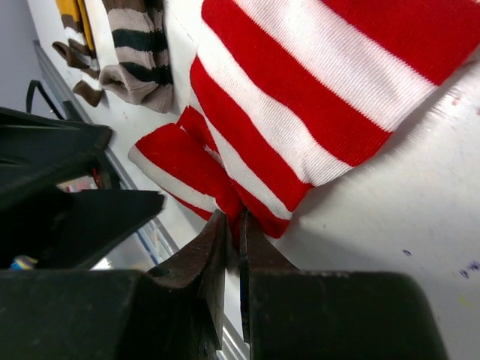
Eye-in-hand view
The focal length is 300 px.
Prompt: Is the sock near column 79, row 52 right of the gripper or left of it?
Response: left

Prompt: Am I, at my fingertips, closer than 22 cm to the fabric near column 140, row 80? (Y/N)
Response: Y

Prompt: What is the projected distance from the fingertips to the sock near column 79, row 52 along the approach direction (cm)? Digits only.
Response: 19.3

